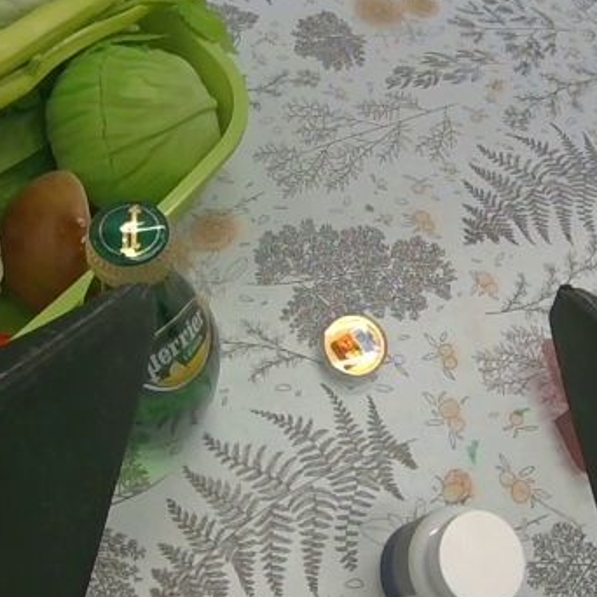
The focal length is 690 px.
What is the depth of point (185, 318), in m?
0.266
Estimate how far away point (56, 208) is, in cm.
34.2
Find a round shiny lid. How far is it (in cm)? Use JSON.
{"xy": [356, 346], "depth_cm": 40.3}
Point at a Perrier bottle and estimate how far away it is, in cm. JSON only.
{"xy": [131, 250], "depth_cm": 21.7}
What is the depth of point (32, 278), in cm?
33.9
